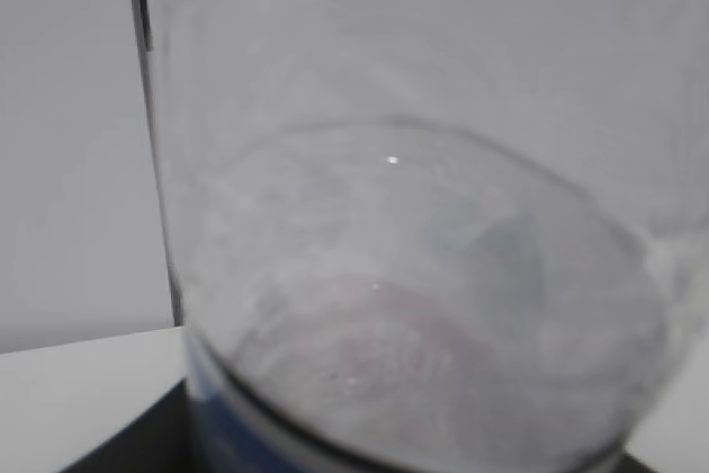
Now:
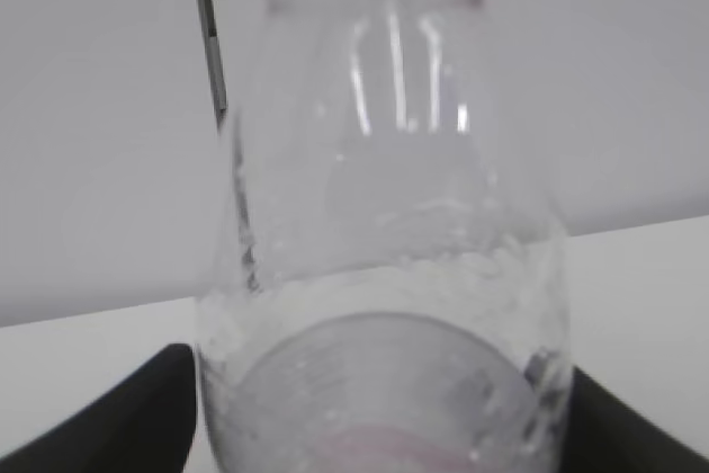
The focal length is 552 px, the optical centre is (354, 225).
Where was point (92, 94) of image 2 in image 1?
[27, 134]
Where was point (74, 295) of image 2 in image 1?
[0, 338]
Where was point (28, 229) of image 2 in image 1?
out of view
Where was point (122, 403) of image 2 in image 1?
on the gripper
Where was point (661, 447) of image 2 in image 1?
on the gripper
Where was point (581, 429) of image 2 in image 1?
on the gripper
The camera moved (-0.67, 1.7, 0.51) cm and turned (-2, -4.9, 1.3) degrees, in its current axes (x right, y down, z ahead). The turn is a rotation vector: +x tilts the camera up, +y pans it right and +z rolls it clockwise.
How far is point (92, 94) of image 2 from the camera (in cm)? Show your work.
Same point in image 1: (27, 134)
Lens distortion: small
Without the rotation = (27, 134) rotated by (2, 4.9, -1.3) degrees = (84, 125)
Disparity in y = 125 − 94 = 31 px
Pixels from centre = 125 − 225 = -100 px
Depth = (focal length × move down − pixels from centre × move ahead) / disparity = (552 × 1.7 − (-100) × 0.51) / 31 = (938.4 − (-51)) / 31 = 989.4 / 31 = 31.9 cm
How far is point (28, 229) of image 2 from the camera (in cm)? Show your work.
Same point in image 1: out of view, so can't triangulate
Estimated depth ≈ 34.4 cm
